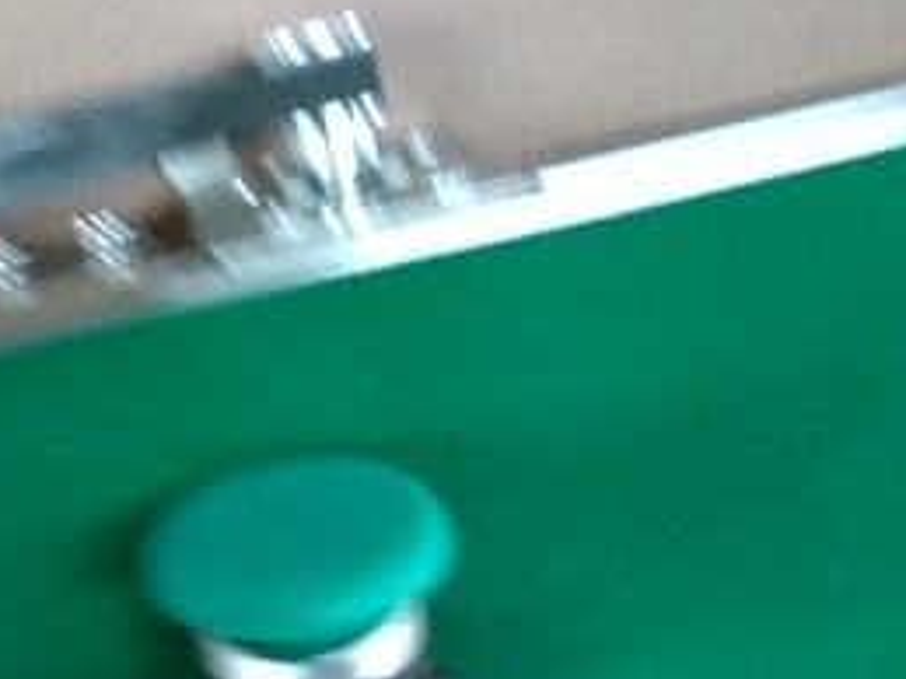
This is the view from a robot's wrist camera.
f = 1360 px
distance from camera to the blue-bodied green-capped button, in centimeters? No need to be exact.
About 18 cm
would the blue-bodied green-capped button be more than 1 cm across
Yes
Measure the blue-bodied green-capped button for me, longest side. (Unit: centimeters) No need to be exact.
About 4 cm
